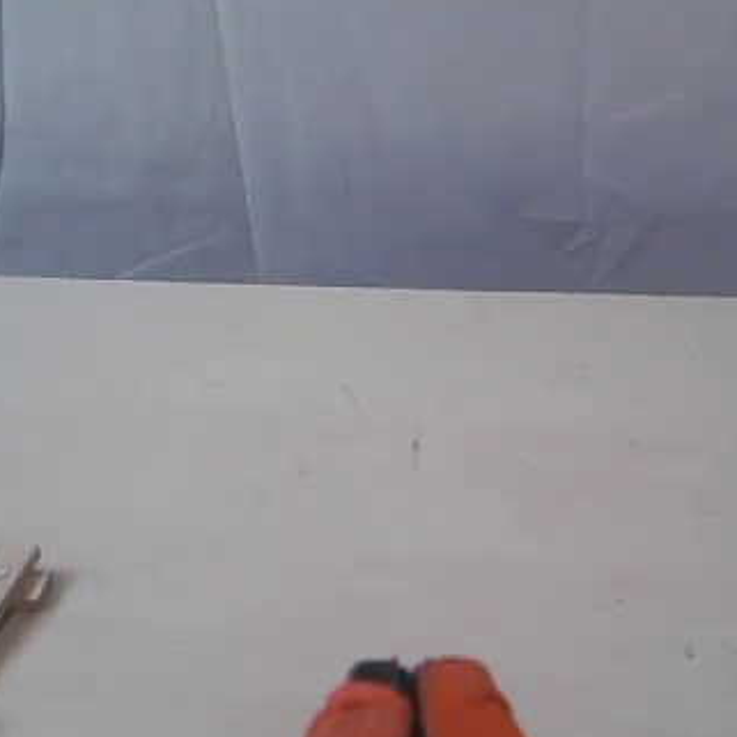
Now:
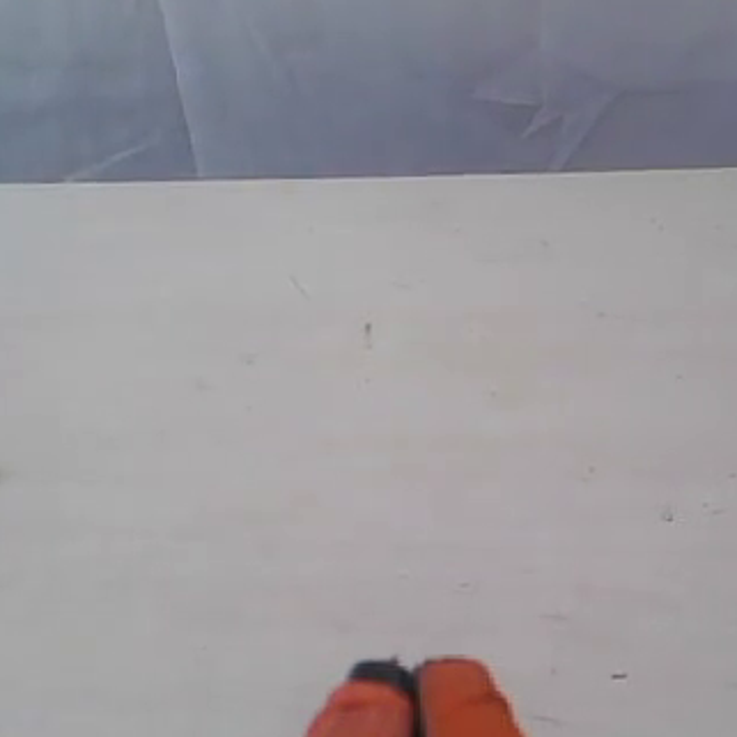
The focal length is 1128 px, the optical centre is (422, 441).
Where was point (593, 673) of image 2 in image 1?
out of view
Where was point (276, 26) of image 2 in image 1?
[339, 141]
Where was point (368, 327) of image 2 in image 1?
[416, 444]
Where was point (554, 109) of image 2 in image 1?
[595, 228]
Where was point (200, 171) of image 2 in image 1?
[261, 273]
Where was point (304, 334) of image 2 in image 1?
[356, 448]
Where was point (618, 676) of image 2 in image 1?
out of view
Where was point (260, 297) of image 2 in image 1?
[316, 408]
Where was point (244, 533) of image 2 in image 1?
[298, 647]
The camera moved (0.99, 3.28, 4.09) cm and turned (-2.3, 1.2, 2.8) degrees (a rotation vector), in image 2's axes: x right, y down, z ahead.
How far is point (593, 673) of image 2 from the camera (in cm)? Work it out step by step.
Same point in image 1: out of view, so can't triangulate
Estimated depth: about 34.9 cm
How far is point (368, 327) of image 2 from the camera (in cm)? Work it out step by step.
Same point in image 1: (416, 444)
Lens distortion: small
Without the rotation = (416, 444) rotated by (2.3, -1.2, -2.8) degrees = (391, 400)
Shift in y = 400 - 327 = 73 px
Pixels from centre = 400 - 441 = -41 px
Depth = (focal length * move down - pixels from centre * move ahead) / shift = (1128 * 3.28 - (-41) * 4.09) / 73 = (3699.84 - (-167.69)) / 73 = 3867.53 / 73 = 53.0 cm
